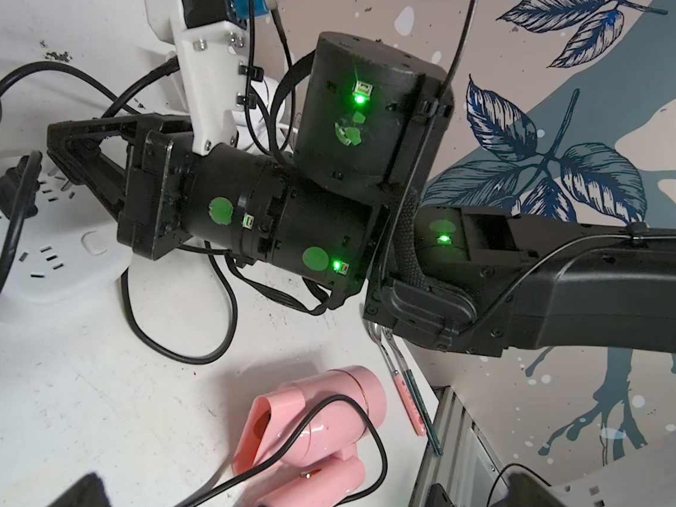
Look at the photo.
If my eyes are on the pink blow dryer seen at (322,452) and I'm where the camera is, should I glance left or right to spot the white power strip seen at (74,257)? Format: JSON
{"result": "left"}

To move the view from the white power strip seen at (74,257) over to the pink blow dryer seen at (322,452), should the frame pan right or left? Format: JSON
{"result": "right"}

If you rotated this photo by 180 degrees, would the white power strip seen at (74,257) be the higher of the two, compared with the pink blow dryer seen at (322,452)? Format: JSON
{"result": "no"}

